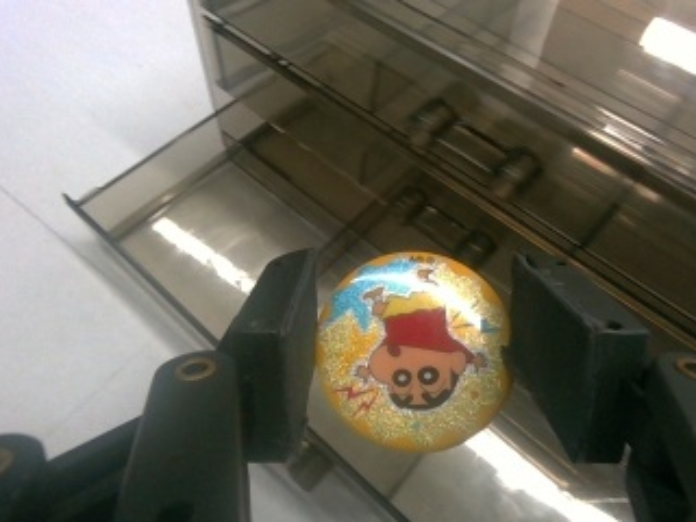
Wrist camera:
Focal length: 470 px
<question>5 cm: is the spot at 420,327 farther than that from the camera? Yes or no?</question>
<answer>Yes.</answer>
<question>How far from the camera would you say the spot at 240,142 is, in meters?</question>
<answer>0.221 m.</answer>
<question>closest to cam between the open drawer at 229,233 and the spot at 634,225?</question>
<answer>The spot at 634,225.</answer>
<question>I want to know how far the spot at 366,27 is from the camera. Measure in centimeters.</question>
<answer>12.5 cm.</answer>
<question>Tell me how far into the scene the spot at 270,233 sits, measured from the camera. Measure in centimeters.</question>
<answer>20.4 cm.</answer>
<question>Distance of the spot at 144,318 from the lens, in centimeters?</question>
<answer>18.3 cm.</answer>
